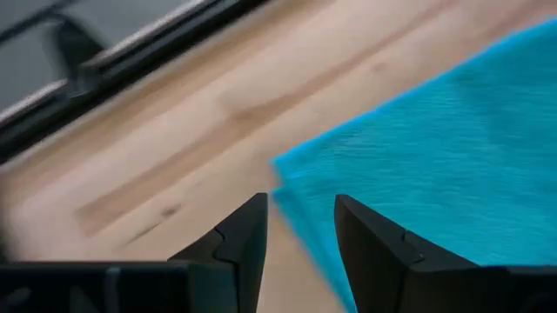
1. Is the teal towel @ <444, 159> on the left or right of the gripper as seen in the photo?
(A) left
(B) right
(B) right
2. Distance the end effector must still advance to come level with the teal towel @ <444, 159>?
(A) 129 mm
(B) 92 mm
(B) 92 mm
